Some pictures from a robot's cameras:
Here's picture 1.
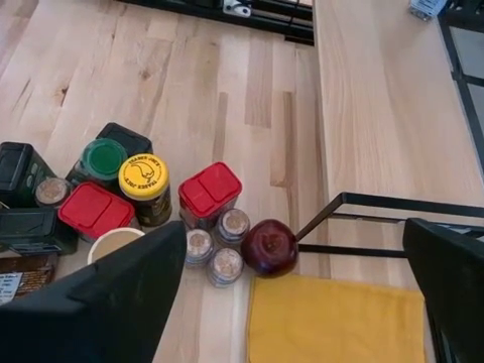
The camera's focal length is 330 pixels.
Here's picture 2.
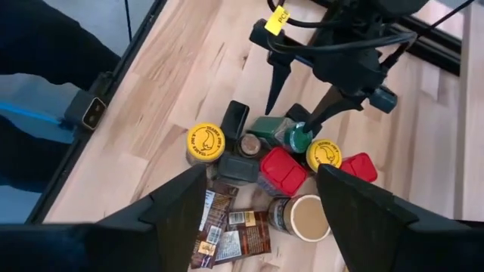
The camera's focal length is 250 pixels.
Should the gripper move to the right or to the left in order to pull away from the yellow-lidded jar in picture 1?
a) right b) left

a)

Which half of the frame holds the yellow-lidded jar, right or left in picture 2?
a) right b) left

a)

